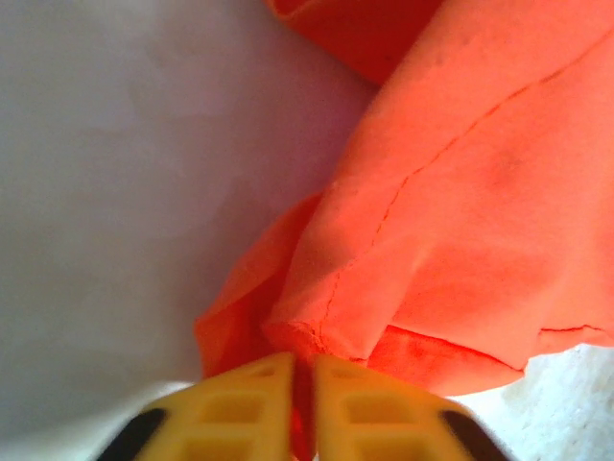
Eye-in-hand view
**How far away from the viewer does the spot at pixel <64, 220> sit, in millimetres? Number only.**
72

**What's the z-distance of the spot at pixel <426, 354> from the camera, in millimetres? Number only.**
128

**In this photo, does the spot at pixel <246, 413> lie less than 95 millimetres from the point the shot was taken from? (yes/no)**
yes

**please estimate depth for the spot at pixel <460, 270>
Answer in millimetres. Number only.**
125

